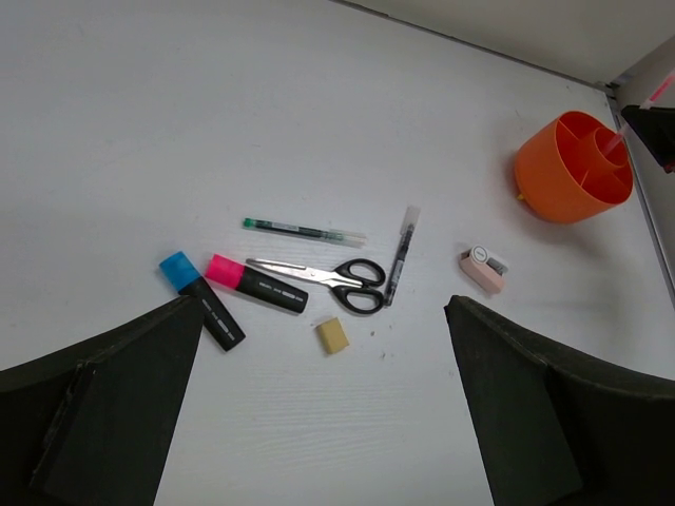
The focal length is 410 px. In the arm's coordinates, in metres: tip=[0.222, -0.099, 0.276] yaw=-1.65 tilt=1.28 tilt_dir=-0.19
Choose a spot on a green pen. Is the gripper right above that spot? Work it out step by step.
Green pen: at (331, 236)
Where the gripper would land: (230, 375)
Gap right in the picture ≈ 0.098 m
Gap up in the picture ≈ 0.155 m
Picture right, in the arm's axes = (cos(yaw), sin(yaw)) = (cos(-1.65), sin(-1.65)) = (-0.079, -0.997)
Picture up, in the arm's axes = (-sin(yaw), cos(yaw)) = (0.997, -0.079)
Move = gap right * picture right + gap up * picture up = 0.098 * (-0.079, -0.997) + 0.155 * (0.997, -0.079) = (0.147, -0.110) m
Goal = tip + move = (0.222, -0.099) + (0.147, -0.110) = (0.369, -0.209) m
Length of the move = sqrt(0.147^2 + (-0.110)^2) = 0.184 m
Lined up (within 0.02 m)? 0.184 >= 0.02, so no
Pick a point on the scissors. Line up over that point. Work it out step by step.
Scissors: at (345, 284)
Where the gripper would land: (230, 375)
Gap right in the picture ≈ 0.115 m
Gap up in the picture ≈ 0.101 m
Picture right, in the arm's axes = (cos(yaw), sin(yaw)) = (cos(-1.65), sin(-1.65)) = (-0.079, -0.997)
Picture up, in the arm's axes = (-sin(yaw), cos(yaw)) = (0.997, -0.079)
Move = gap right * picture right + gap up * picture up = 0.115 * (-0.079, -0.997) + 0.101 * (0.997, -0.079) = (0.092, -0.123) m
Goal = tip + move = (0.222, -0.099) + (0.092, -0.123) = (0.314, -0.222) m
Length of the move = sqrt(0.092^2 + (-0.123)^2) = 0.154 m
Already lined up (within 0.02 m)? 0.154 >= 0.02, so no
